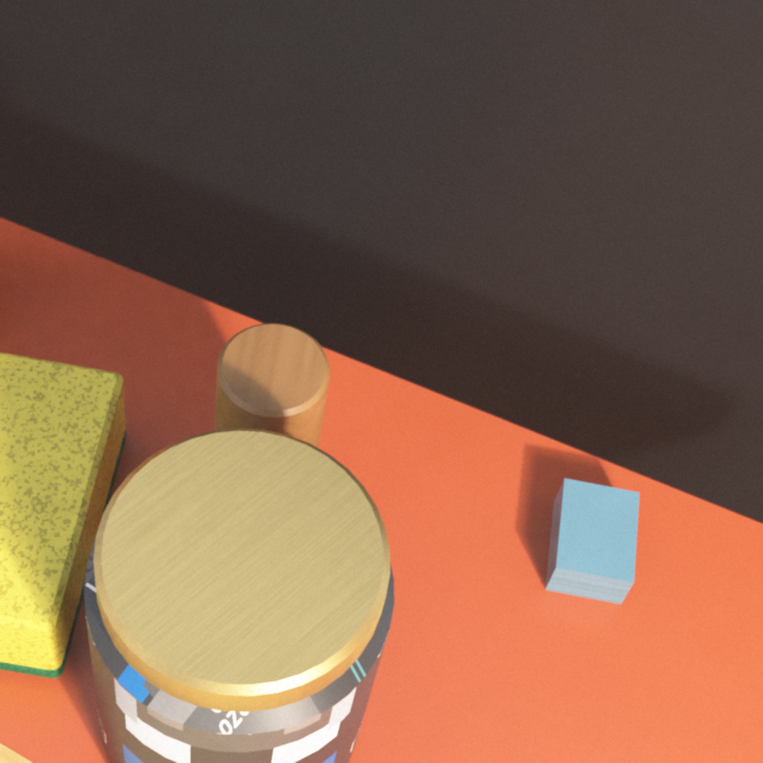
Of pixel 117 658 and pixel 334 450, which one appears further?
pixel 334 450

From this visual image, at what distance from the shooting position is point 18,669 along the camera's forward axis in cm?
47.2

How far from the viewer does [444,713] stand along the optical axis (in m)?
0.485

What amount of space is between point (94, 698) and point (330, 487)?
5.32 inches

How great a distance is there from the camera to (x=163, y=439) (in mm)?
528

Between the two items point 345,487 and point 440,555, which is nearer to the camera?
point 345,487

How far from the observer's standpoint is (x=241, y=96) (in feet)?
2.435

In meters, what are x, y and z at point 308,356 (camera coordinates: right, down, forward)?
(-0.022, -0.007, 0.448)

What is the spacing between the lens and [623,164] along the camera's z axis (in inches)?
26.73

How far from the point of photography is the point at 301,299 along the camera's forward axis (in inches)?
33.80

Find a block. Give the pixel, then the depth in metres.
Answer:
(593, 541), 0.506 metres

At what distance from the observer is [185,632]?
1.196 feet

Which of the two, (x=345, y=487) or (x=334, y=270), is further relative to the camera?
(x=334, y=270)

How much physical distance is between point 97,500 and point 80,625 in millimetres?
41

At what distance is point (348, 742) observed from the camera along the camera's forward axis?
0.430m

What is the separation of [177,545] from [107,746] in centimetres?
10.1

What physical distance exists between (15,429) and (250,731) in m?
0.153

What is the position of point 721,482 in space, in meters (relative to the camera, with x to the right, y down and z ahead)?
(0.193, 0.057, 0.841)
